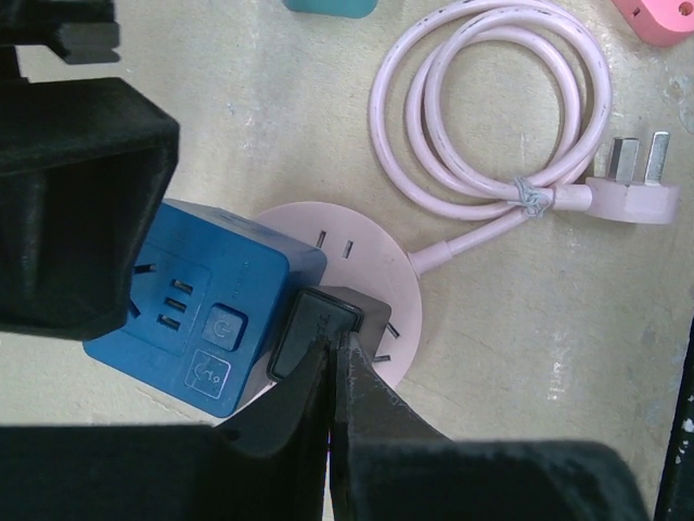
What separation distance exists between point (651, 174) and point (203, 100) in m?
0.218

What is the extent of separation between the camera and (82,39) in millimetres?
75

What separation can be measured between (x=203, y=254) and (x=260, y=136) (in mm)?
106

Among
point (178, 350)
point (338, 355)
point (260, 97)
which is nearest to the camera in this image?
point (338, 355)

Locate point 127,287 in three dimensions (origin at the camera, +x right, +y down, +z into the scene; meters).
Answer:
(-0.058, 0.007, 0.126)

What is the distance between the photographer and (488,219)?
223 millimetres

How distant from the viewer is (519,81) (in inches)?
8.64

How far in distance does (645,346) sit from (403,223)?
13.0cm

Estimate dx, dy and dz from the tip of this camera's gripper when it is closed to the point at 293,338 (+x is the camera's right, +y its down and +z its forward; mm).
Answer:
(-15, 0, 9)

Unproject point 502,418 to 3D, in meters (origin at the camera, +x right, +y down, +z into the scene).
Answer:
(0.077, 0.078, 0.227)

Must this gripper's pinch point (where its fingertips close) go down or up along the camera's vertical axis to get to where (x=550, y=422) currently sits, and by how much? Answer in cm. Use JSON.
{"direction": "down", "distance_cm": 5.4}

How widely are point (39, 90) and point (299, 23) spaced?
179 mm

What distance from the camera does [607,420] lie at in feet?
0.720

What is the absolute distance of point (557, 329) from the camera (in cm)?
22.1

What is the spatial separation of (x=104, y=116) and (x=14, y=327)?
58 millimetres

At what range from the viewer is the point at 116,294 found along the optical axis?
12.6 cm

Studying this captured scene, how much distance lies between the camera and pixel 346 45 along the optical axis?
231mm

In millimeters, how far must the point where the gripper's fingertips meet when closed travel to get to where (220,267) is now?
45

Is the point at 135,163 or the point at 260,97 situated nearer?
the point at 135,163

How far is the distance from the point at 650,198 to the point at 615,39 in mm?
87

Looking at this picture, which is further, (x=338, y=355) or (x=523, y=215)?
(x=523, y=215)

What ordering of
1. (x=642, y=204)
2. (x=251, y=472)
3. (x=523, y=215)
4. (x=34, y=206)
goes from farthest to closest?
(x=523, y=215), (x=642, y=204), (x=34, y=206), (x=251, y=472)

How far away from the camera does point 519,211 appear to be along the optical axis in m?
0.211

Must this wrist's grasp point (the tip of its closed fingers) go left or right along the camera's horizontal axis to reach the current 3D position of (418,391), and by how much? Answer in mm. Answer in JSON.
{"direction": "right", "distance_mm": 38}

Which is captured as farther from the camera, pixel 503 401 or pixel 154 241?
pixel 503 401

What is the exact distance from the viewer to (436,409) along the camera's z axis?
231 mm

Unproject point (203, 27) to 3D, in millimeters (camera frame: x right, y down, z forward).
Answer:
(-73, -119, 241)
